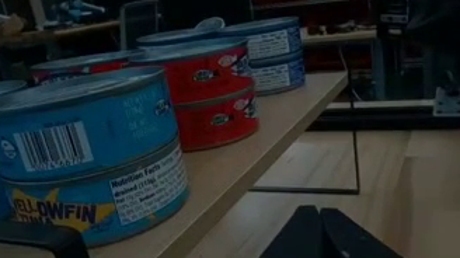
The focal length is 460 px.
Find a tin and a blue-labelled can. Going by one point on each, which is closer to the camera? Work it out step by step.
Tin: pixel (218, 121), depth ~ 30.3 cm
Blue-labelled can: pixel (68, 128), depth ~ 18.2 cm
Comparison: 18.2 < 30.3
Closer to the camera: blue-labelled can
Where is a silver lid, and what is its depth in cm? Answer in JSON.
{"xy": [87, 87], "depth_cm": 19.6}
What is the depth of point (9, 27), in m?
3.414
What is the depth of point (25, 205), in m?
0.194
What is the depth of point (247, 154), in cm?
29.5
